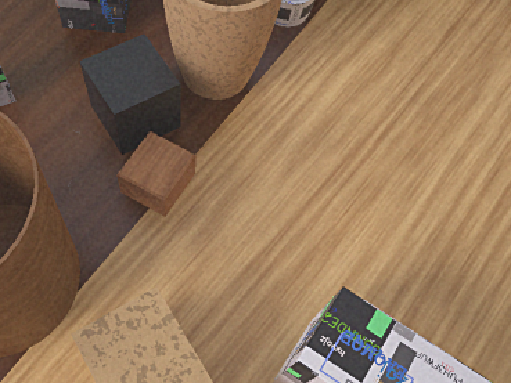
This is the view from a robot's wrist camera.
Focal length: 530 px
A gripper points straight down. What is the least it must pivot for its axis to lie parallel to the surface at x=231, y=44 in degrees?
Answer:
4
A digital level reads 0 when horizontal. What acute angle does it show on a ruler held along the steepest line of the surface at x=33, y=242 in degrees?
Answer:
89
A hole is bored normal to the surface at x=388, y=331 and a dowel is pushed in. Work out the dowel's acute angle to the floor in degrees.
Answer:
90
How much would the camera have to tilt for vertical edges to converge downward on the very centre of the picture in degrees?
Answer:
29
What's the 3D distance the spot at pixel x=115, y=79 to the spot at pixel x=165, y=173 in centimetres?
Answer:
6
